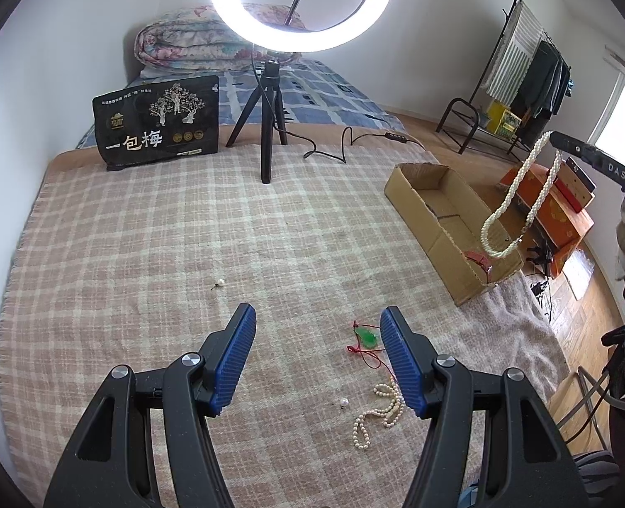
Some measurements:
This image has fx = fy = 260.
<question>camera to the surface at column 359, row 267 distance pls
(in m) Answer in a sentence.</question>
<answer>The depth of the surface at column 359, row 267 is 0.340 m.</answer>
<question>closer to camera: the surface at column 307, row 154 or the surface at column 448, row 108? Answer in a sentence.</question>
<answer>Of the surface at column 307, row 154 and the surface at column 448, row 108, the lower depth value goes to the surface at column 307, row 154.</answer>
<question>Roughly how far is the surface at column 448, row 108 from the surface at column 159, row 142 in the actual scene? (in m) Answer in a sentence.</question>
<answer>From the surface at column 448, row 108 to the surface at column 159, row 142 it is 2.050 m.</answer>
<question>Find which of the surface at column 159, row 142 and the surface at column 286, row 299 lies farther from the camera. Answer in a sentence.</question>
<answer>Out of the surface at column 159, row 142 and the surface at column 286, row 299, the one further from the camera is the surface at column 159, row 142.</answer>
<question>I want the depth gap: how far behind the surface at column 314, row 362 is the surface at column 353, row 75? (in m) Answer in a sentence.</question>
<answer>The surface at column 353, row 75 sits deeper in the scene than the surface at column 314, row 362, by 1.204 m.</answer>
